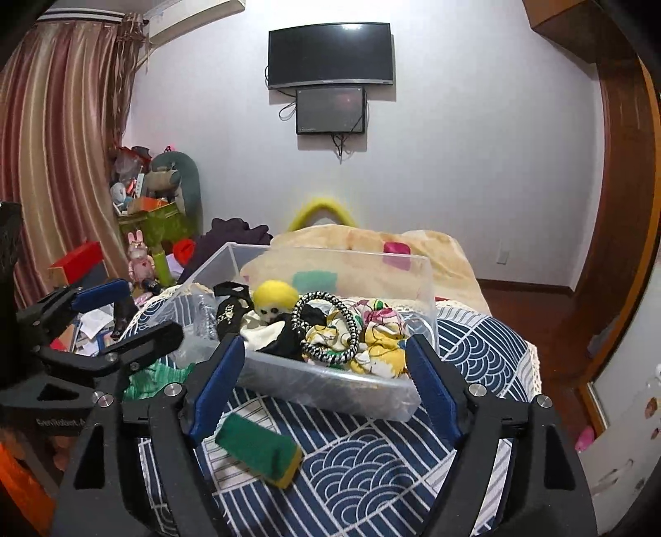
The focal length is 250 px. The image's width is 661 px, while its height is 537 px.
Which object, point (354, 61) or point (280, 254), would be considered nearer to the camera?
point (280, 254)

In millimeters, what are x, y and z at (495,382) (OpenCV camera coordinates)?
(165, 104, 189)

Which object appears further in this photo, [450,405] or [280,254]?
[280,254]

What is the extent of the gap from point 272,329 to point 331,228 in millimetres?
654

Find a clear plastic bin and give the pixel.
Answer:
[330, 397]

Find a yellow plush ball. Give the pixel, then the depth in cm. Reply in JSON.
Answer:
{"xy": [274, 294], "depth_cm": 25.0}

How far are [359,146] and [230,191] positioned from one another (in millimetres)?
915

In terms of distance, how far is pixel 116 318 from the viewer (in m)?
0.58

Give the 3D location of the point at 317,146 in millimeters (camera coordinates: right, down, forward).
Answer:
(-32, -774, 1403)

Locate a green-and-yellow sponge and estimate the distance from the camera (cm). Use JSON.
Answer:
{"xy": [258, 448], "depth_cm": 15.3}

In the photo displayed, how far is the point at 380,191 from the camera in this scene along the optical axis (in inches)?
58.05

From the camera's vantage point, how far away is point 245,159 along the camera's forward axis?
1.51 metres

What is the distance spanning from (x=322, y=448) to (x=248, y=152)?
168.1 cm

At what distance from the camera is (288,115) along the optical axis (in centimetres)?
133.1

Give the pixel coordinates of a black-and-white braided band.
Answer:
[326,326]

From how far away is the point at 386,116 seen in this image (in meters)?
1.24

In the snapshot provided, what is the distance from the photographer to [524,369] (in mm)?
215

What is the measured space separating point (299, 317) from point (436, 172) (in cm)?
148.5

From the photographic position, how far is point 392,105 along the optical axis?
47.25 inches

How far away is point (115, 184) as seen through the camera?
1.38 m

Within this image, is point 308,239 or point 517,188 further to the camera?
point 517,188
